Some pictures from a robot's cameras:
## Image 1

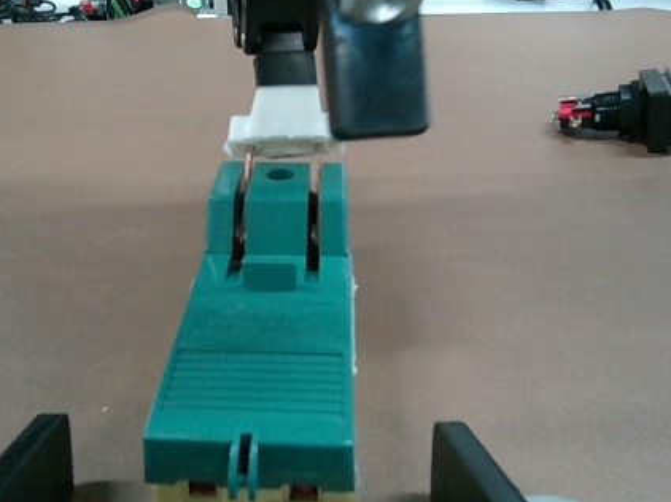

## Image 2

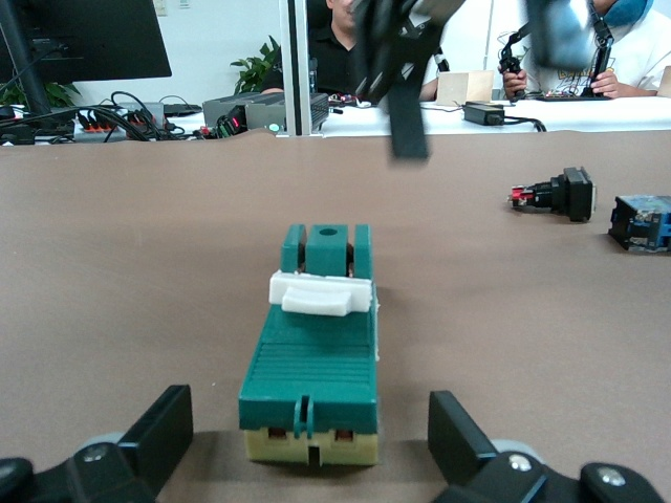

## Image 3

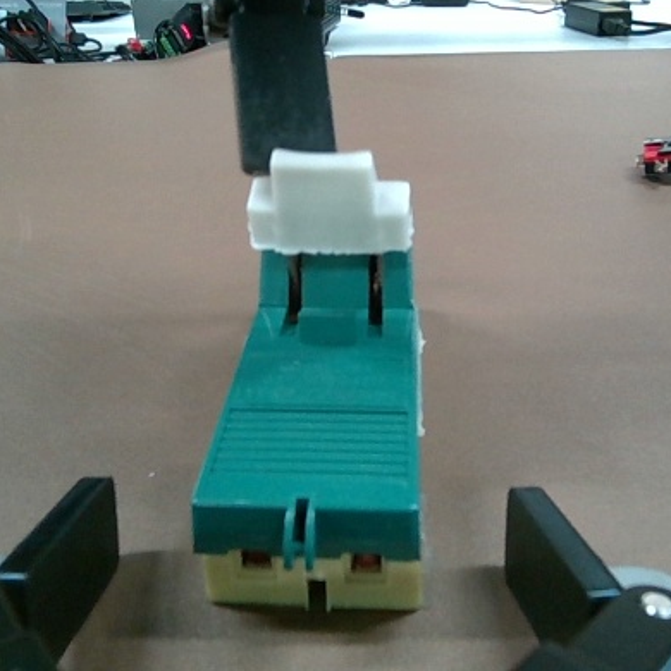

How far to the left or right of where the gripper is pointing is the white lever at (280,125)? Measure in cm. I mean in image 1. Right by 0.5 cm
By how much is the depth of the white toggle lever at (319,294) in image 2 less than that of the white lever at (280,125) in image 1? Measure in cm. 5.3 cm
